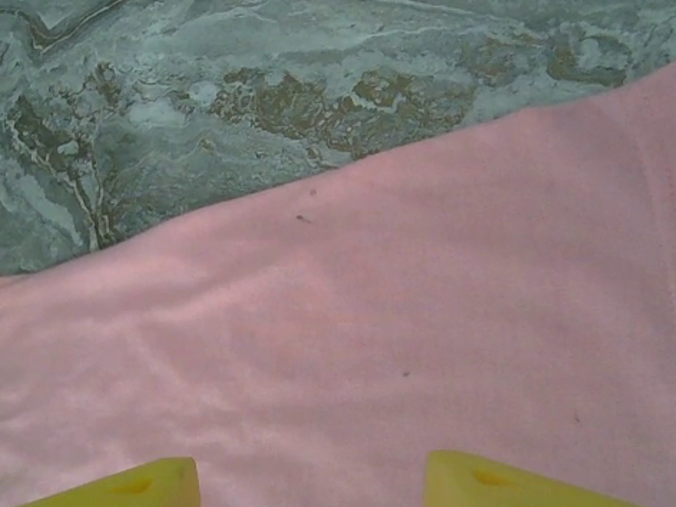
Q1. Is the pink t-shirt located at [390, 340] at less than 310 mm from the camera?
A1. yes

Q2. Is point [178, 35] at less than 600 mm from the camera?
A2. yes

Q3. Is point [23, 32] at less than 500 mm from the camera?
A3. yes

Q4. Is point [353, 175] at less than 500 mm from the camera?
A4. yes

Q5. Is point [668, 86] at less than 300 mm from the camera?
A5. yes

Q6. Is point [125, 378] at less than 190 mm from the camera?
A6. no

